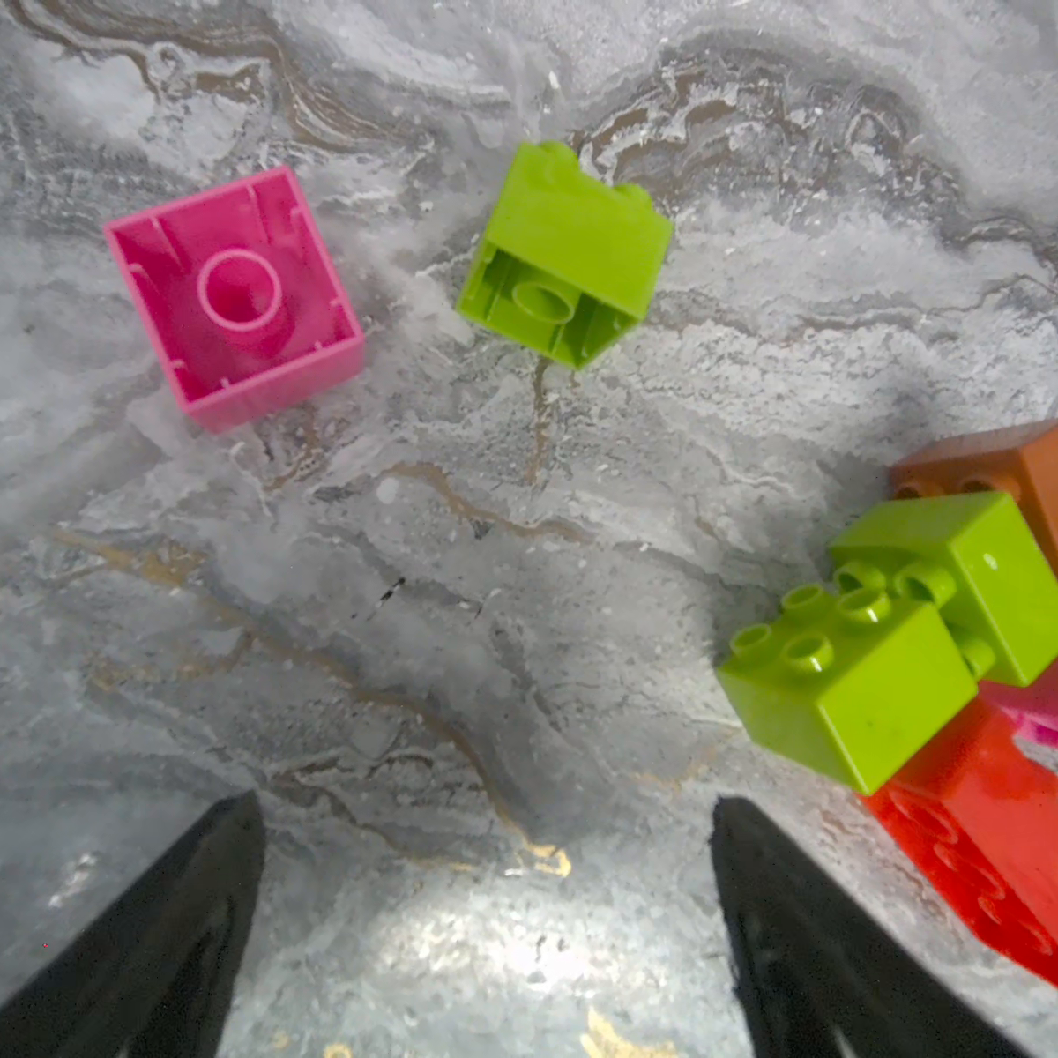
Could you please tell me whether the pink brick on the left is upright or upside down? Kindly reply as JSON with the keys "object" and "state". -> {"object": "pink brick on the left", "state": "upside down"}
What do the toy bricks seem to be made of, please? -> They seem to be made of plastic.
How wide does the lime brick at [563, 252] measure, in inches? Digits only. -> 1.2
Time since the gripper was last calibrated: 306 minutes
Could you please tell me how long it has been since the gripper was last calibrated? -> It has been 306 minutes since the gripper was last calibrated.
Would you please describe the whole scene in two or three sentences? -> Several colourful toy building bricks lie on a grey, marble-patterned surface. Two sit apart from each other towards the top, while the rest are heaped together at the right edge. Two dark, blurry gripper fingers reach in from the bottom corners.
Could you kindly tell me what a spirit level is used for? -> A spirit level is used to check whether a surface is perfectly horizontal or vertical.
